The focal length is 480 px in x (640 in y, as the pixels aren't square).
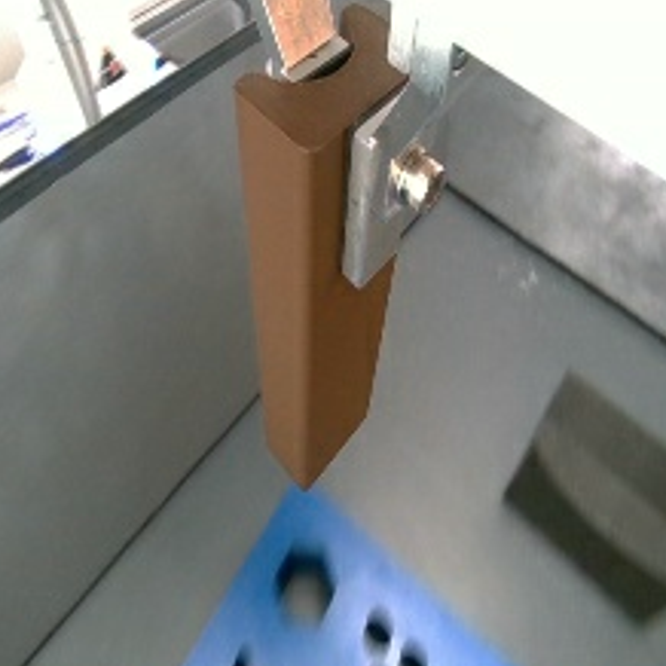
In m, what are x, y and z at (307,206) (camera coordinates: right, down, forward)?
(-0.007, -0.025, 0.125)

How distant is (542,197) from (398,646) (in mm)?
404

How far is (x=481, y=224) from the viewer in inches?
22.81

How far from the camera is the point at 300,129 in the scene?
11.5 cm

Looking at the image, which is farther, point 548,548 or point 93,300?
point 548,548

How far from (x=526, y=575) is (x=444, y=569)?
2.61 inches

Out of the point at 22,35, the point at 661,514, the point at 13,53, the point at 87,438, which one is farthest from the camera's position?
the point at 13,53

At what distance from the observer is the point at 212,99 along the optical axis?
41.7cm

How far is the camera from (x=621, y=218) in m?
0.516

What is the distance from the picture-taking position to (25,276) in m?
0.336

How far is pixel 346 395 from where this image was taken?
0.206 meters

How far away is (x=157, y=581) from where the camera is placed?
37.6cm

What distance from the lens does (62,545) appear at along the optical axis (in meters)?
0.353

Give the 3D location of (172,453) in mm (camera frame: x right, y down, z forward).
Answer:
(-137, 77, 403)

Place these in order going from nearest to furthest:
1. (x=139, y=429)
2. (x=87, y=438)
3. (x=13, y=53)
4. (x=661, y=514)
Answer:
(x=87, y=438) → (x=139, y=429) → (x=661, y=514) → (x=13, y=53)

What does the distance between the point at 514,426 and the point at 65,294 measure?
0.396 metres

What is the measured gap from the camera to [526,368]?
0.486 metres

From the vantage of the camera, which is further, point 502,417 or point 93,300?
point 502,417

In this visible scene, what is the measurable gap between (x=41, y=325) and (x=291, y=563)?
0.229 metres

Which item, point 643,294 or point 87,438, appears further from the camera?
point 643,294

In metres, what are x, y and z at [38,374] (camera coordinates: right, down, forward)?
(-0.218, 0.023, 0.341)

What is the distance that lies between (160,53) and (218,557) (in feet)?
2.294

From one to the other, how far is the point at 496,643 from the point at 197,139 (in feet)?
1.283
